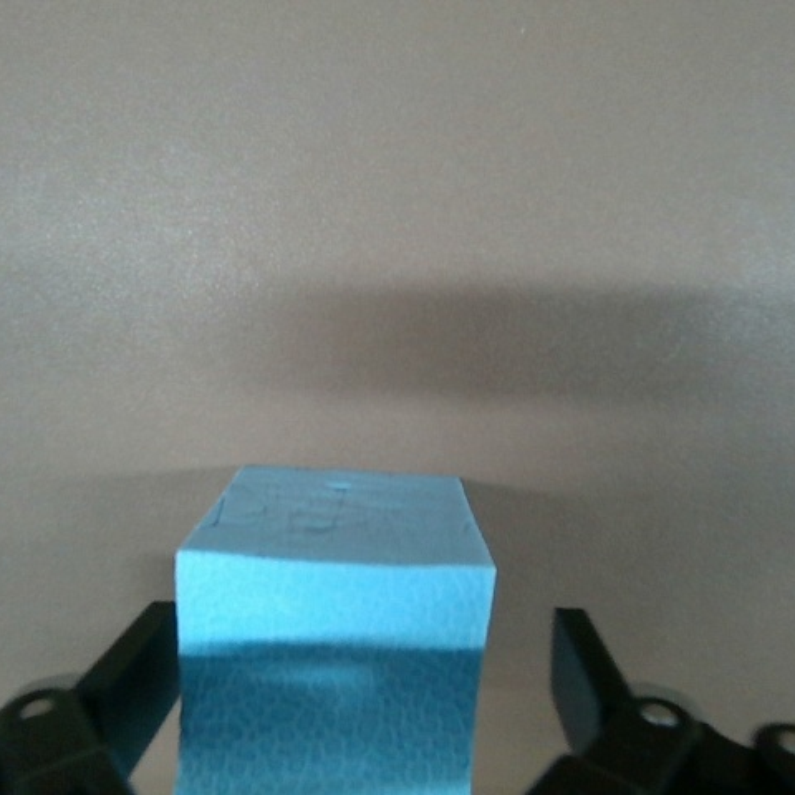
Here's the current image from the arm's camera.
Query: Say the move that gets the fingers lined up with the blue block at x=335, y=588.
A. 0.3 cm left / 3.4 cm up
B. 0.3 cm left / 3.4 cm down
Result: A. 0.3 cm left / 3.4 cm up
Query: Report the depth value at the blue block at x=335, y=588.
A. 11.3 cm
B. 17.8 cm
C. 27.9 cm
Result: A. 11.3 cm
